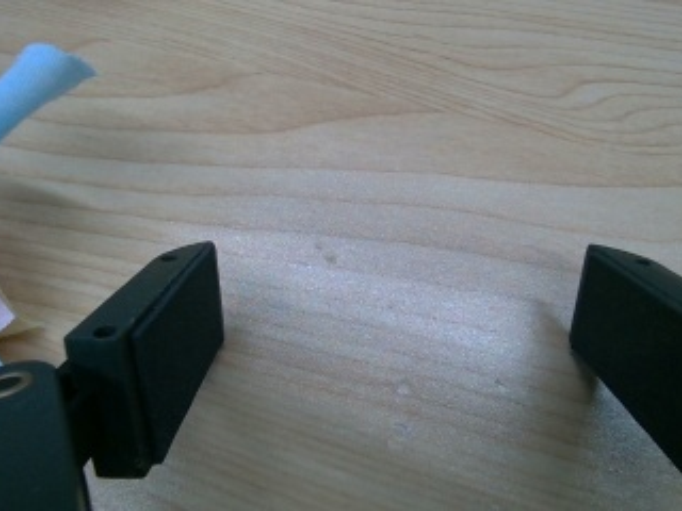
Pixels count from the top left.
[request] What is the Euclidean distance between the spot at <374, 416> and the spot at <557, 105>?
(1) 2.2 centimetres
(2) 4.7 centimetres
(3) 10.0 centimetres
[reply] 3
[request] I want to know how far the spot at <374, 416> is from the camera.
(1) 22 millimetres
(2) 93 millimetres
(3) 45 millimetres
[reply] 2
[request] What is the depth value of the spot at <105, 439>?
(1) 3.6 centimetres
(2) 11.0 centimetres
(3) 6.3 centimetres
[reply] 3
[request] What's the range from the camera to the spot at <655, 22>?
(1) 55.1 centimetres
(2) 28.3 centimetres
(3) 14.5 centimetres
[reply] 3
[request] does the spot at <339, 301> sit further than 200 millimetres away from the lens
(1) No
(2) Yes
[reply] 1
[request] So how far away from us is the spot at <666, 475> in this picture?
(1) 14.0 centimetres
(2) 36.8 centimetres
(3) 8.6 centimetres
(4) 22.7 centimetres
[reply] 3
